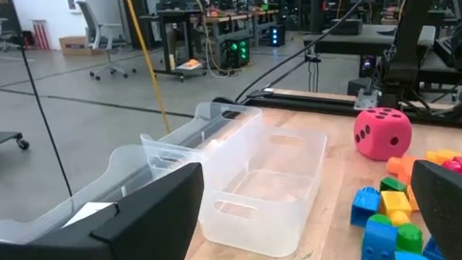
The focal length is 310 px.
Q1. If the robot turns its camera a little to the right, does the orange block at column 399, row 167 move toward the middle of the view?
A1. yes

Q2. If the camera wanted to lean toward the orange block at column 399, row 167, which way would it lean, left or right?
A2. right

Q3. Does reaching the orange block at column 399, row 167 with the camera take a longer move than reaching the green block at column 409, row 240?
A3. yes

